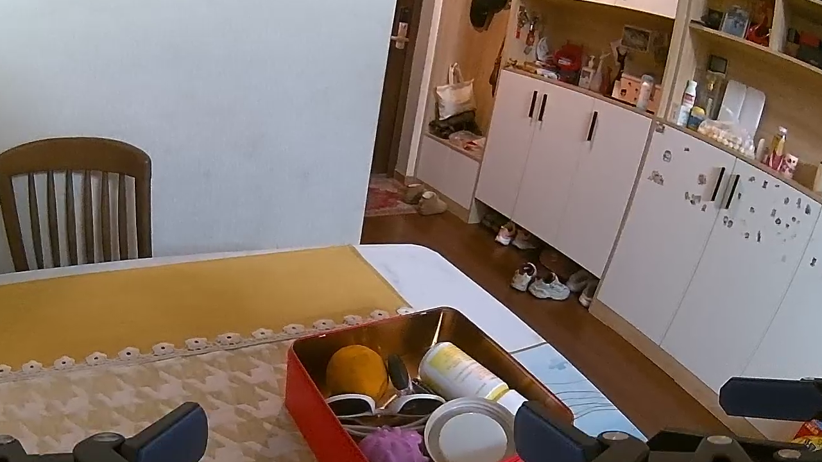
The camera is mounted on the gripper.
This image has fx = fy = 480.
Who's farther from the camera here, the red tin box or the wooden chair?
wooden chair
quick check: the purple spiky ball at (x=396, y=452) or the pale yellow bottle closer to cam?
purple spiky ball
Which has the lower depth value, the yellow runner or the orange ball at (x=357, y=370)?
orange ball
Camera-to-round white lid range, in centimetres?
34.8
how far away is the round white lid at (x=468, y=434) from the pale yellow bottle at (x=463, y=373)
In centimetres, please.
6.8
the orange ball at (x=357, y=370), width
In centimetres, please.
4.9
